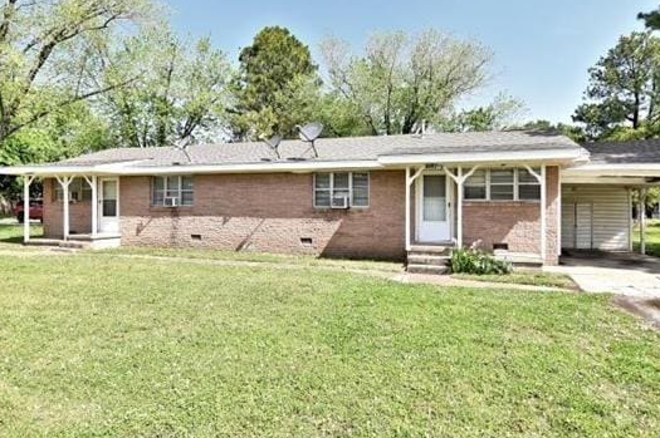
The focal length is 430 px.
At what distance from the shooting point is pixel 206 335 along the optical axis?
212 inches

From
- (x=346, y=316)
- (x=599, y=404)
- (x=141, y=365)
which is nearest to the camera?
(x=599, y=404)

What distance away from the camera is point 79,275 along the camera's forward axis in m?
9.35

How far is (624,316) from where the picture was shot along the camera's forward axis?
603 centimetres

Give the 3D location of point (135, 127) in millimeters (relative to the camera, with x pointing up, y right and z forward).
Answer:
(6270, -13177, 29552)

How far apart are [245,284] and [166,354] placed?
354 centimetres

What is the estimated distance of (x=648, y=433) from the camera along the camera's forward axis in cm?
316

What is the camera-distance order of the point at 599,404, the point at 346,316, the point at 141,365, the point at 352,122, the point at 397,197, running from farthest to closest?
the point at 352,122 > the point at 397,197 > the point at 346,316 > the point at 141,365 > the point at 599,404

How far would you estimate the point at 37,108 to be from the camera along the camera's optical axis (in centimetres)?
2120

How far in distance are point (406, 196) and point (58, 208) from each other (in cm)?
1340

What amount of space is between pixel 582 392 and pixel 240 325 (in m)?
3.94

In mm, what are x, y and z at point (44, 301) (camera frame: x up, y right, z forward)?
(-1310, -4534, 7132)

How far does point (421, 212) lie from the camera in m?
11.9

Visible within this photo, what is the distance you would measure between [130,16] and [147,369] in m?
21.8

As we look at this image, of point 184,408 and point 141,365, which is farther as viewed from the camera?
point 141,365

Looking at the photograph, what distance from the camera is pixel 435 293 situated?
751 cm

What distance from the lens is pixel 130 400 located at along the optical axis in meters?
3.83

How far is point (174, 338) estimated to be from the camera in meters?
5.31

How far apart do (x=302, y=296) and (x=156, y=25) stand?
21396 millimetres

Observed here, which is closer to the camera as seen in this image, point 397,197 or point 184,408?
point 184,408

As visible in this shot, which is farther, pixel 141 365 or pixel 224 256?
pixel 224 256

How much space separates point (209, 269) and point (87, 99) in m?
20.2

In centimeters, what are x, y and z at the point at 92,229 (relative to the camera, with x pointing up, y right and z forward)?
(-33, -845, 1577)
